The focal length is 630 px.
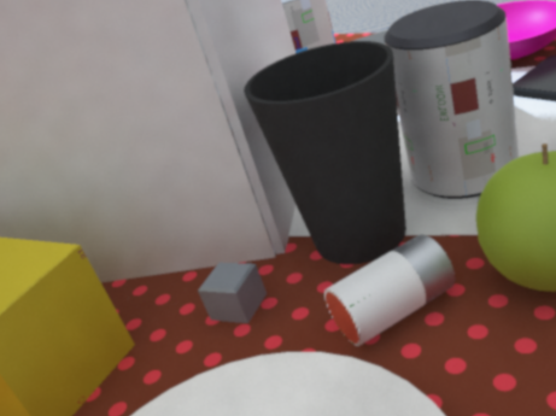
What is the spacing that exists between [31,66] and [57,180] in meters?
0.074

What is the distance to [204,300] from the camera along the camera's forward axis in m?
0.363

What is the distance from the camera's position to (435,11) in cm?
39.1

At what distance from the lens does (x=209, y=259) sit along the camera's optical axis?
16.49 inches

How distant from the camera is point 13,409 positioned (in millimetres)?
321

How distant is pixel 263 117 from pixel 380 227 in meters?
0.095

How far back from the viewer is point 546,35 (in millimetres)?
535

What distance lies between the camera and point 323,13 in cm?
56.8

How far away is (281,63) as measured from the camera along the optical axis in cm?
37.8

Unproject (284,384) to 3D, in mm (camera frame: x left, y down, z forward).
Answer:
(-3, 82, 292)

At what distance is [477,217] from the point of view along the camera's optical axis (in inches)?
12.36

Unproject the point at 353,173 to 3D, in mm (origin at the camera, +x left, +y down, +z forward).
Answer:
(-41, -19, 337)

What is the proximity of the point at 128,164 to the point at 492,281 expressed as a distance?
22.4 cm
